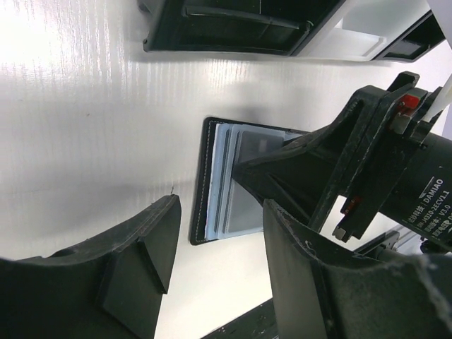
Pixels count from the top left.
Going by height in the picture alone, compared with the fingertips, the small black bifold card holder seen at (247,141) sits higher.
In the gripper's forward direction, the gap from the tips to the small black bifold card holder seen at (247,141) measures 3.2 in.
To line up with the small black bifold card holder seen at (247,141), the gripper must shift right.
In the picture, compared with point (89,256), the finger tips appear higher.
